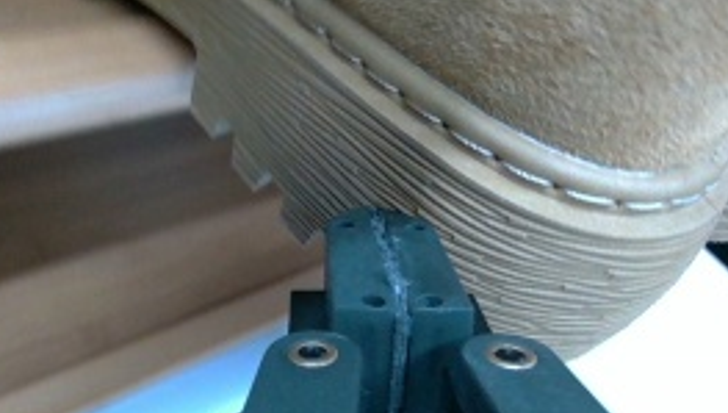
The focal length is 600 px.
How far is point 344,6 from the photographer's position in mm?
130

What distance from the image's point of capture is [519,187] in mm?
107

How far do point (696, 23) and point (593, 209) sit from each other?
38mm

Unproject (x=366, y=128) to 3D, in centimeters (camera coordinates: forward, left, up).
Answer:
(11.7, 0.0, 1.5)

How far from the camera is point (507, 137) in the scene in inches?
4.07

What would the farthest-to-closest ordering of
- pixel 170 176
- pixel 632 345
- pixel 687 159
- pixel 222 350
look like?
pixel 632 345
pixel 170 176
pixel 222 350
pixel 687 159

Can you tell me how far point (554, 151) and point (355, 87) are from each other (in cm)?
3.7

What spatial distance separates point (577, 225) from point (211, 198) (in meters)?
0.288

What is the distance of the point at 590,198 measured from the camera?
109 millimetres

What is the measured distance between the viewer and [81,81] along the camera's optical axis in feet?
0.430

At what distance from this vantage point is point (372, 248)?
0.322ft

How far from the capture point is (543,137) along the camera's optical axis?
10.3cm

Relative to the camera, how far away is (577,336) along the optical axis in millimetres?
145

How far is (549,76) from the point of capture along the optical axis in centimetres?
11.9

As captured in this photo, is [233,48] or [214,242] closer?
[233,48]

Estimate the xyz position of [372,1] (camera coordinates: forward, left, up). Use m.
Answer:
(0.126, -0.002, 0.042)

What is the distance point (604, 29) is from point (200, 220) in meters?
0.278

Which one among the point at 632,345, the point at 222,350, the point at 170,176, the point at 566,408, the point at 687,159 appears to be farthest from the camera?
the point at 632,345

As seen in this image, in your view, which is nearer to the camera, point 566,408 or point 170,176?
point 566,408

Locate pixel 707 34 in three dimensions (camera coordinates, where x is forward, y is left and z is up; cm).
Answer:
(11.3, -6.2, 3.1)

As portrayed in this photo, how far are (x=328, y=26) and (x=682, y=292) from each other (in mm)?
434

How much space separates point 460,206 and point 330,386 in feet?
0.182

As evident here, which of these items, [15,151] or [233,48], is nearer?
[233,48]
